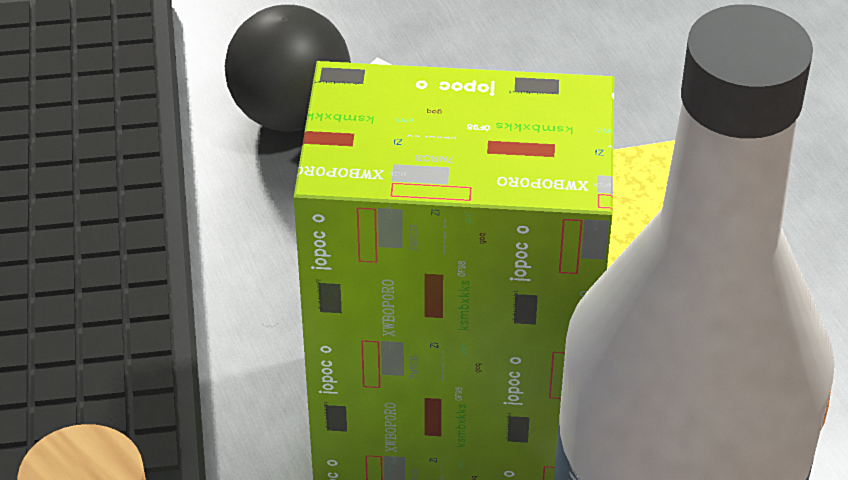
Q1. How far is the ball at column 280, row 63 from the box at column 446, row 264? Report lengths in metres. No need to be exact. Format: JSON
A1. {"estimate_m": 0.22}

Q2. Tell me if the bottle at column 708, row 289 is nearer to the camera than 0.22 meters. Format: JSON
A2. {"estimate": false}

Q3. How far back from the lens is point column 582, row 208? Report lengths in metres. No need to be exact. Format: JSON
A3. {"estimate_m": 0.62}

Q4. How far does the bottle at column 708, row 289 sit from point column 827, row 63? Report lengths in metres. No need to be exact. Format: JSON
A4. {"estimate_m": 0.43}

Q5. Give the depth of the ball at column 280, row 63 relative to the camera. Report lengths in metres. No need to be exact. Format: JSON
A5. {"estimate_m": 0.84}

Q6. Tell me the distance between point column 127, row 302 and point column 582, row 208. Report lengths in metres. No need to be exact. Format: JSON
A6. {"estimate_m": 0.24}

Q7. Depth to the box at column 446, row 264, please. Report lengths in metres. No need to be exact. Format: JSON
A7. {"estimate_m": 0.65}

